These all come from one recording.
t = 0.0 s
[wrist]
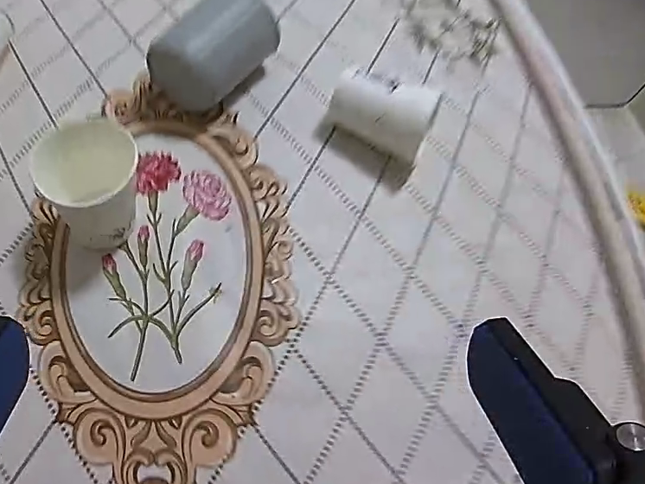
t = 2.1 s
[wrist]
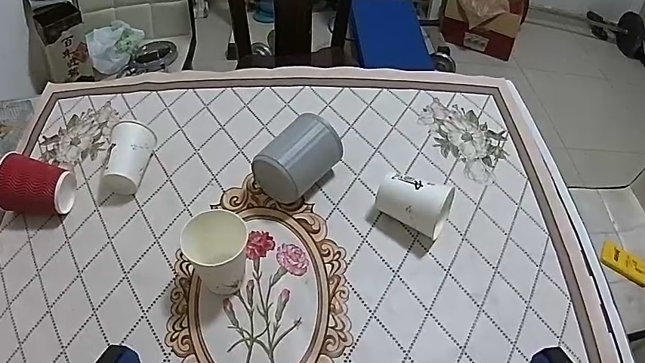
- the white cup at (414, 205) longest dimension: 94 mm.
